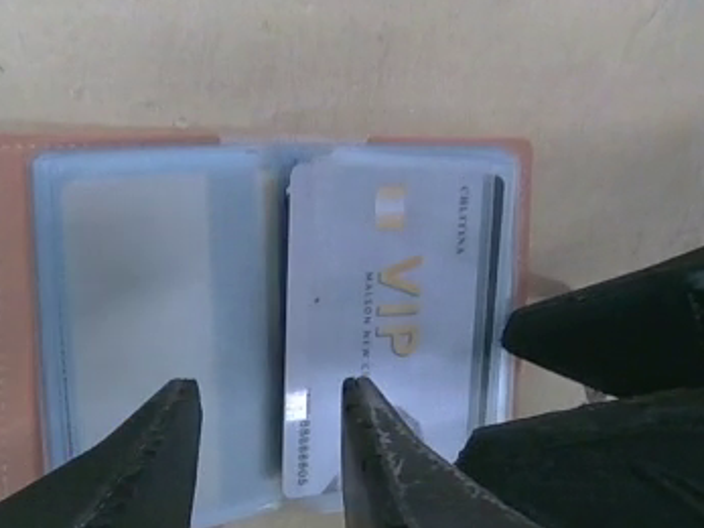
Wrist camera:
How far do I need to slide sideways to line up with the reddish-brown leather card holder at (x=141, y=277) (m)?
0.034 to the left
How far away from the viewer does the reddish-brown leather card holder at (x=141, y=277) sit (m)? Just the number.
0.194
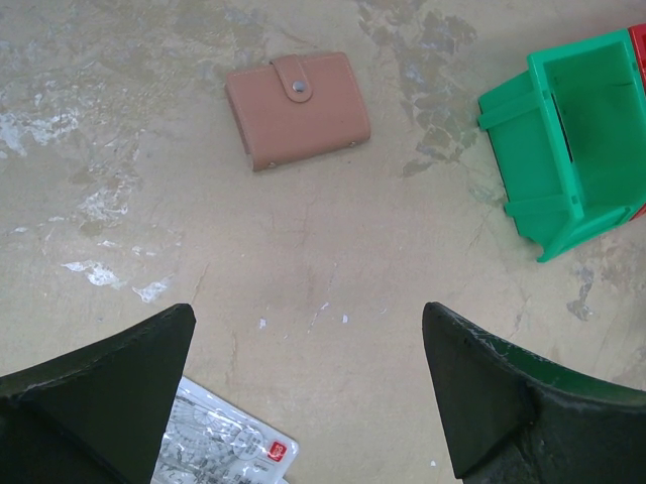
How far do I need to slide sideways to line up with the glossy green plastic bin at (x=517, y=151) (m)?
0.185 to the right
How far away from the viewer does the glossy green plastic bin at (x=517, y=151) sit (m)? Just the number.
0.362
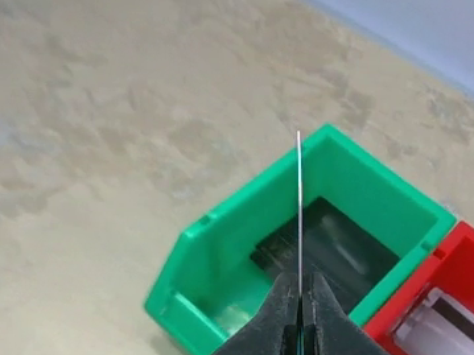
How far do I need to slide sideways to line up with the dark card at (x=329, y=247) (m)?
0.021 to the right
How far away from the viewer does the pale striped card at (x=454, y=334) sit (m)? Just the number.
0.382
